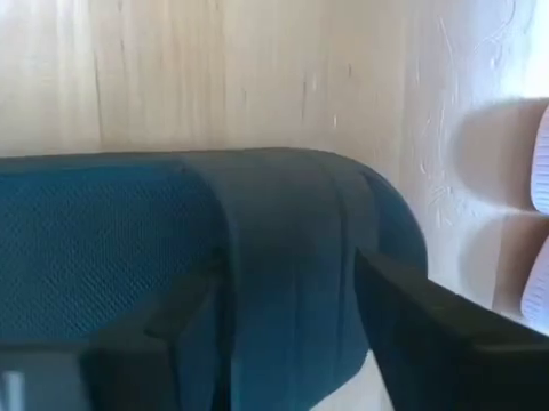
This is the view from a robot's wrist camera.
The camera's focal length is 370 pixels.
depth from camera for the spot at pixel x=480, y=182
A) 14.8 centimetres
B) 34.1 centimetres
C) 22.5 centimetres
C

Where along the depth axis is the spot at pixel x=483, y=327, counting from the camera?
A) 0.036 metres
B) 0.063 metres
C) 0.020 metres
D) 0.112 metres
B

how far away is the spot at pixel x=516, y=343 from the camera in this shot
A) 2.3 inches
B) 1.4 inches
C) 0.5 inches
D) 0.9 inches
A

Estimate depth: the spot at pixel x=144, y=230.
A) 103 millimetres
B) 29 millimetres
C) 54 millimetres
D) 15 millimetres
A

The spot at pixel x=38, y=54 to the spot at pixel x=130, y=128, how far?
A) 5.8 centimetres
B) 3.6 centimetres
B

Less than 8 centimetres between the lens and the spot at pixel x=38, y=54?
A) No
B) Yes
A

